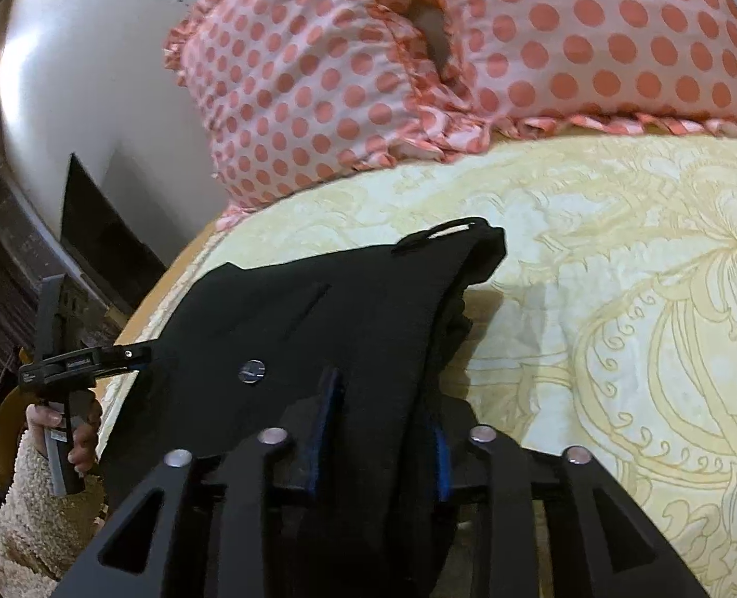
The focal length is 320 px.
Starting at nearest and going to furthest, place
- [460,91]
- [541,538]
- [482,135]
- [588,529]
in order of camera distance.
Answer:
[588,529], [541,538], [482,135], [460,91]

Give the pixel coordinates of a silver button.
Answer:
(252, 370)

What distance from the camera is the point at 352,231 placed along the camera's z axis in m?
0.292

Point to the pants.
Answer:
[327,320]

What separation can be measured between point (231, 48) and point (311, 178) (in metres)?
0.267

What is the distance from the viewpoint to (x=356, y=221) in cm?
30.0

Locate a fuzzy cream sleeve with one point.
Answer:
(31, 516)

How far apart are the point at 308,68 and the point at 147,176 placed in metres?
0.819

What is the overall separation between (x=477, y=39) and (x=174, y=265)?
719 millimetres

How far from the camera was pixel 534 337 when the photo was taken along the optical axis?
0.134 m

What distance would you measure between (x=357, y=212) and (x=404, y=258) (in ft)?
0.565

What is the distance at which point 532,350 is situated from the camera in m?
0.130

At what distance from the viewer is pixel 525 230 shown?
18.2 centimetres

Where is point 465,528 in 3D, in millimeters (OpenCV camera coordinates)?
(34, 84, 91)

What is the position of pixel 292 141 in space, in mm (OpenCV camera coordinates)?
(-108, -220, 404)

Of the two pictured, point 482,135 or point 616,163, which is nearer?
point 616,163

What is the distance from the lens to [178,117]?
59.9cm

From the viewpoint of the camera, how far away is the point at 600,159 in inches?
7.42

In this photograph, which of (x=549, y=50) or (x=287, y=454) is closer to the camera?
(x=287, y=454)

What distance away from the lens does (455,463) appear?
71 mm
